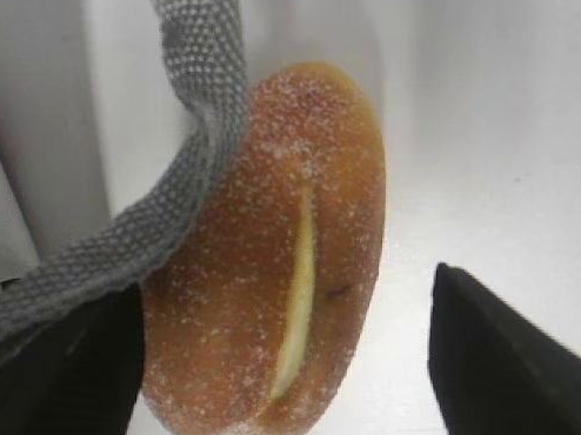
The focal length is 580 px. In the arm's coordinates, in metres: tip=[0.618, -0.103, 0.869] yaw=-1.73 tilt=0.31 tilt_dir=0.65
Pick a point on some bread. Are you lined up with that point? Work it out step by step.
Bread: pixel (276, 282)
Spot straight below the gripper: (292, 294)
Offset right in the picture ≈ -0.003 m
Offset up in the picture ≈ 0.002 m
Picture right, in the arm's axes = (cos(yaw), sin(yaw)) = (cos(-1.73), sin(-1.73)) = (-0.159, -0.987)
Picture up, in the arm's axes = (-sin(yaw), cos(yaw)) = (0.987, -0.159)
Move = offset right × picture right + offset up × picture up = -0.003 × (-0.159, -0.987) + 0.002 × (0.987, -0.159) = (0.002, 0.003) m
Goal = tip + move = (0.618, -0.103) + (0.002, 0.003) = (0.620, -0.100) m
Distance to move = √(0.002² + 0.003²) = 0.004 m
Lined up (within 0.02 m)? 0.004 < 0.02, so yes
